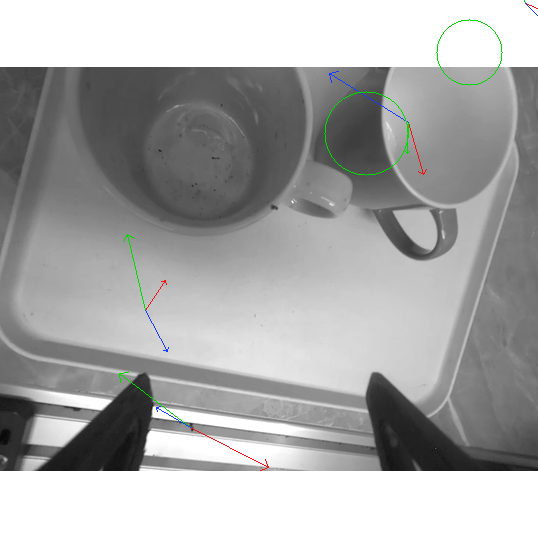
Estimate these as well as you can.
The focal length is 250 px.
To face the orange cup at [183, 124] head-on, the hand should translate 5.0 centimetres left and 8.1 centimetres up.
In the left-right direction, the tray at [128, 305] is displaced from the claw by 9.4 centimetres left.
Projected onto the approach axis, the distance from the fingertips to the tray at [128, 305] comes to 8.5 centimetres.
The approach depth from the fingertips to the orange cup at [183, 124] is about 12.6 centimetres.
